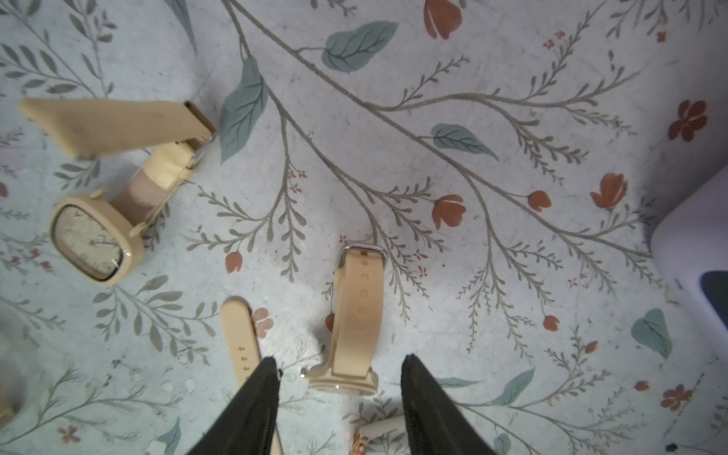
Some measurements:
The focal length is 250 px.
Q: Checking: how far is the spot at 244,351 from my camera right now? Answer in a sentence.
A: The distance between the lens and the spot at 244,351 is 130 millimeters.
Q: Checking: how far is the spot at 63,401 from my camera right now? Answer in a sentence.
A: The distance between the lens and the spot at 63,401 is 135 millimeters.
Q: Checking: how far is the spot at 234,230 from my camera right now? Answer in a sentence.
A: The distance between the lens and the spot at 234,230 is 117 millimeters.
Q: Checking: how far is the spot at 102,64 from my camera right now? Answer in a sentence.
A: The distance between the lens and the spot at 102,64 is 99 millimeters.
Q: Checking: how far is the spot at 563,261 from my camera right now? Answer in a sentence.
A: The distance between the lens and the spot at 563,261 is 125 millimeters.
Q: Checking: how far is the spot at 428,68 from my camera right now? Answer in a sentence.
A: The distance between the lens and the spot at 428,68 is 103 millimeters.
